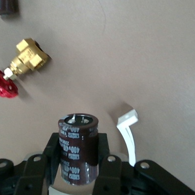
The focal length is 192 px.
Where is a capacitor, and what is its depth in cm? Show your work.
Location: (78, 147)
Edges: (78, 113), (78, 185)
Apparent span = 185 - 113 = 72 px
Physical span ≈ 5.1 cm
Distance from the camera = focal length × physical span / apparent span = 192 × 5.1 / 72 = 13.6 cm
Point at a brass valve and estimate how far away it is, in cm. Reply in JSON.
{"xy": [17, 66], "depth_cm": 23.4}
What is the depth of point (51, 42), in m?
0.25
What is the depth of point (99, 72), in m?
0.25
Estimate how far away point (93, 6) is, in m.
0.23
